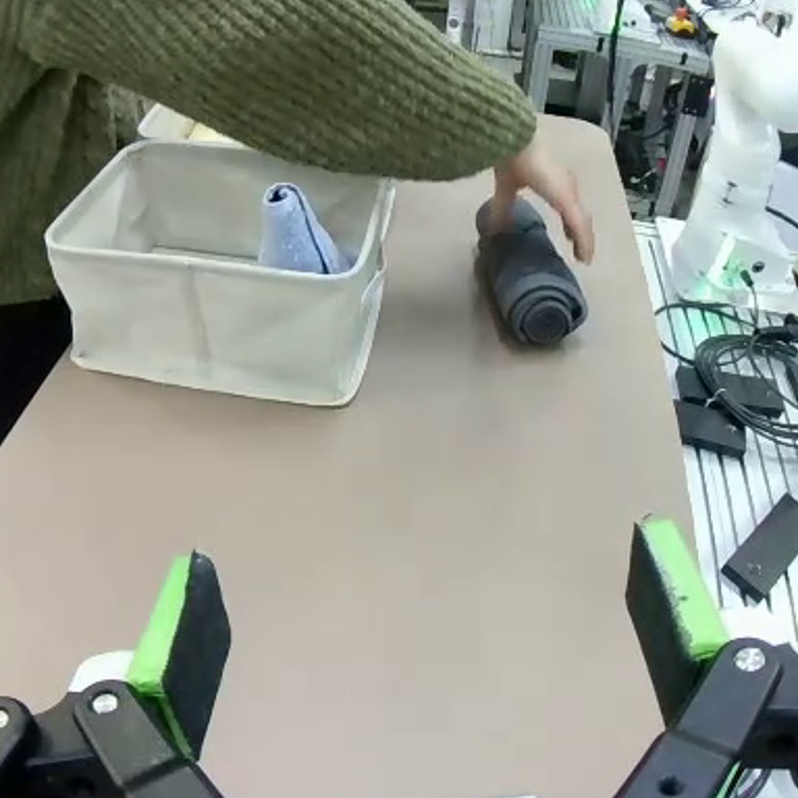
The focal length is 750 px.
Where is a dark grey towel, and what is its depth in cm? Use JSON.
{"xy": [537, 291], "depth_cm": 70.2}
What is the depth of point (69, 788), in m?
0.088
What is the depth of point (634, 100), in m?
3.011
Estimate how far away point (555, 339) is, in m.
0.723
